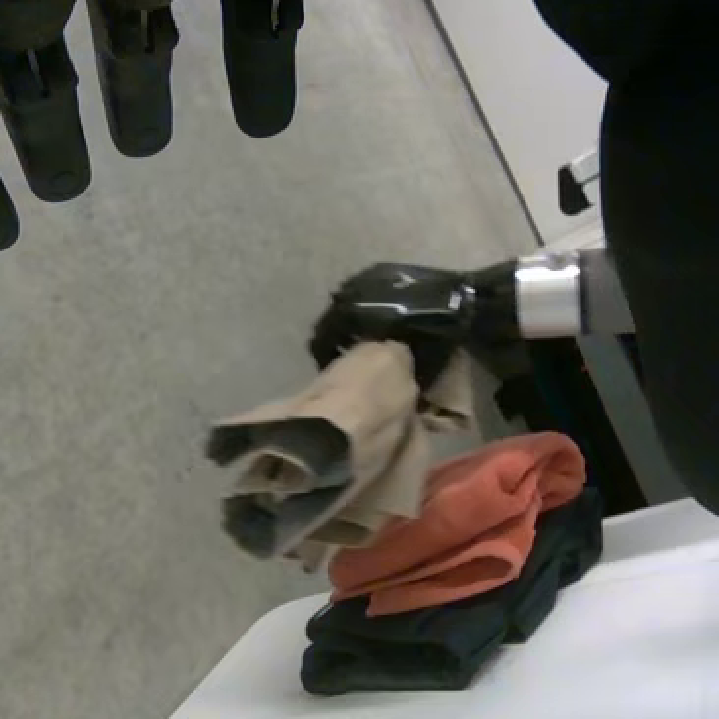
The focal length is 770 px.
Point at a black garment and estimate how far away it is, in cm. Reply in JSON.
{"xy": [433, 649], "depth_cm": 59.9}
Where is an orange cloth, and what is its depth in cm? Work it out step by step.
Pixel: (468, 543)
Edges: (371, 614), (569, 440)
Apparent size = sqrt((569 - 371)^2 + (614 - 440)^2) = 264 px
True size ≈ 22.6 cm
Distance = focal length * true size / apparent size = 770 * 22.6 / 264 = 65.9 cm
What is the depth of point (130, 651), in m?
0.817
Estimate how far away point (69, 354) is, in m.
0.890
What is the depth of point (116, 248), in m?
1.009
